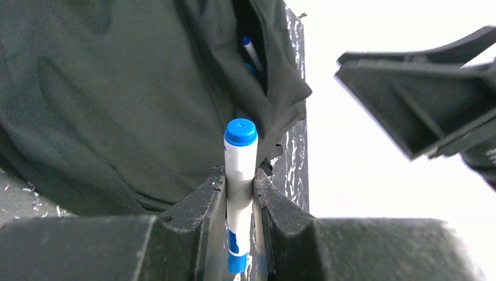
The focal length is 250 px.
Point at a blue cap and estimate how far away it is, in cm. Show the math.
Position in the image: (240, 134)
Opposite edges: (224, 132), (257, 132)
Span in pixels = 257 - 224 = 33 px
Actual span ≈ 1.4 cm
Depth = focal length * actual span / span in pixels = 250 * 1.4 / 33 = 10.6 cm
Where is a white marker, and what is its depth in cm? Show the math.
Position in the image: (247, 41)
Opposite edges: (244, 37), (261, 71)
Span in pixels = sqrt((261 - 244)^2 + (71 - 37)^2) = 38 px
Actual span ≈ 4.1 cm
Depth = focal length * actual span / span in pixels = 250 * 4.1 / 38 = 27.0 cm
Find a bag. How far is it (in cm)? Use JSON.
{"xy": [128, 81], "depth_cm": 22.7}
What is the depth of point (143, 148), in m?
0.231
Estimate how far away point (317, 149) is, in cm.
77.0
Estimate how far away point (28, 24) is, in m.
0.160
